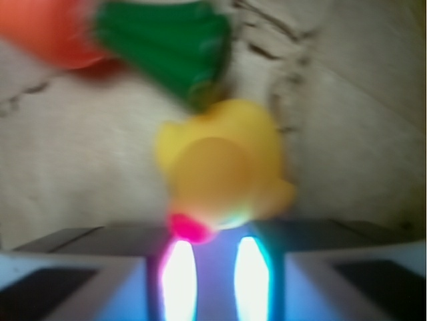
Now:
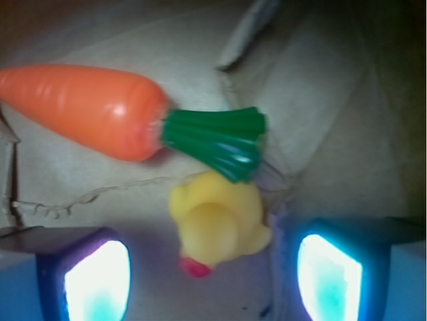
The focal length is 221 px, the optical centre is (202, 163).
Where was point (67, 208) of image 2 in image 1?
[14, 101]
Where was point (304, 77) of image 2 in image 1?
out of view
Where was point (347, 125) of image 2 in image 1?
out of view
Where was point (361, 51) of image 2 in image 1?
out of view
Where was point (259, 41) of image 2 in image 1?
out of view
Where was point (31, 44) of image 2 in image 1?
out of view
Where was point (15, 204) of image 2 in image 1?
out of view
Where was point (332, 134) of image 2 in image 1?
out of view
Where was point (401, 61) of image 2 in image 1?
out of view
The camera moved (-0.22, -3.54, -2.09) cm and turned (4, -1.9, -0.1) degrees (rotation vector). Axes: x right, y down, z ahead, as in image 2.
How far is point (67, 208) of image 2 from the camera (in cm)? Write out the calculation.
In image 1: (14, 101)
Lens distortion: too large to triangulate
Depth ≈ 9.2 cm
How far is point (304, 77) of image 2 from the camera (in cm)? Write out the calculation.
In image 1: out of view, so can't triangulate
Depth ≈ 7.9 cm
